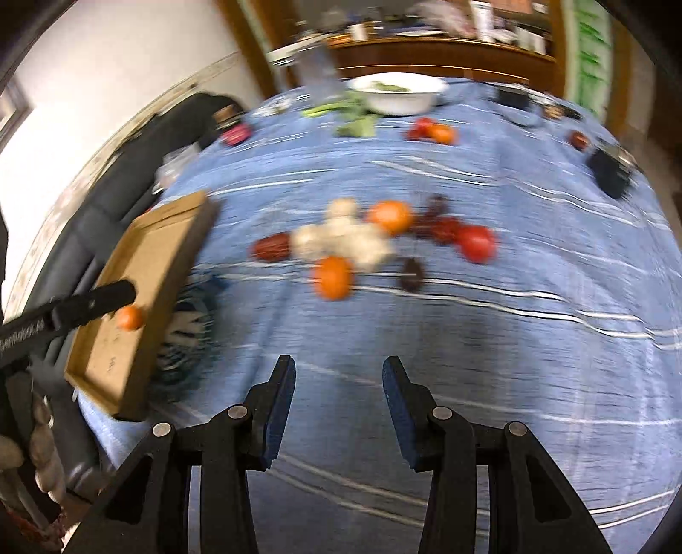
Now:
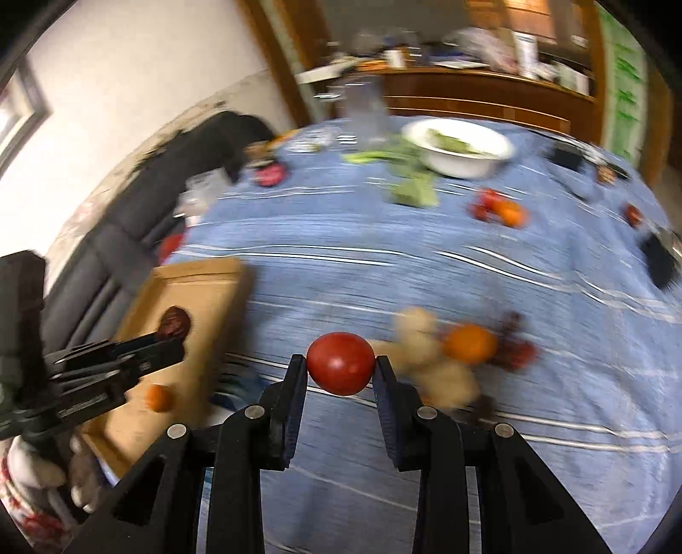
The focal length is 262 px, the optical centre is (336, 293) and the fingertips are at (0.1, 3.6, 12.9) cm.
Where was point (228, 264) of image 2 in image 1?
[196, 199]
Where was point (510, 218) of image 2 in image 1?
[442, 137]
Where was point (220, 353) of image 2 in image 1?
[185, 271]
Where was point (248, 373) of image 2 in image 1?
[206, 278]
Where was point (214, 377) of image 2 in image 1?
[178, 290]
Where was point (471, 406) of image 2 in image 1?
[398, 272]
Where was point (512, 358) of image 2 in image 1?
[438, 230]
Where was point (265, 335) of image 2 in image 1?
[222, 246]
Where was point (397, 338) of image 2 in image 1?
[325, 221]
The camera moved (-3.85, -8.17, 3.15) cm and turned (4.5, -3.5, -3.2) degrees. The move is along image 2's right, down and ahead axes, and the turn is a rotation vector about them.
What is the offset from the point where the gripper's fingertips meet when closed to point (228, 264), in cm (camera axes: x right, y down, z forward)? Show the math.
Match in image 1: (196, 199)
Lens distortion: too large to triangulate
Depth by eye ≈ 30.1 cm
Right of the camera ≈ -13.3 cm
Down from the camera ≈ -3.6 cm
From the fingertips = (right, down, depth) − fingertips = (-13.3, -3.6, 30.1) − (0.1, 3.6, 12.9) = (-13.4, -7.2, 17.2) cm
Would closing now pinch that exact spot? no
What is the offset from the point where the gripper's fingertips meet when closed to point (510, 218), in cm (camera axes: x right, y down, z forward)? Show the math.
Match in image 1: (442, 137)
Lens distortion: too large to triangulate
Depth by eye ≈ 23.7 cm
Right of the camera ≈ 19.4 cm
Down from the camera ≈ -8.4 cm
From the fingertips = (right, down, depth) − fingertips = (19.4, -8.4, 23.7) − (0.1, 3.6, 12.9) = (19.3, -12.0, 10.8) cm
Would closing now pinch that exact spot? no
